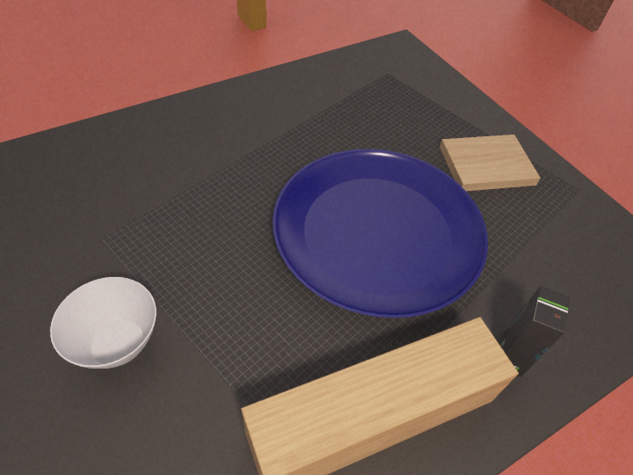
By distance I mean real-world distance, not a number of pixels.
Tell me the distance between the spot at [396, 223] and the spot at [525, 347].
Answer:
228 mm
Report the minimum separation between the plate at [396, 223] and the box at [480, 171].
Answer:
17 mm
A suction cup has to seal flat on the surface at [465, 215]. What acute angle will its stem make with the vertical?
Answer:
27 deg
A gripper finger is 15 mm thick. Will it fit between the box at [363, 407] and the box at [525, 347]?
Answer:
yes
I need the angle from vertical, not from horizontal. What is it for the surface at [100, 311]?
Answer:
26 deg
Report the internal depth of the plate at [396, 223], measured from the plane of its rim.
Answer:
19 mm
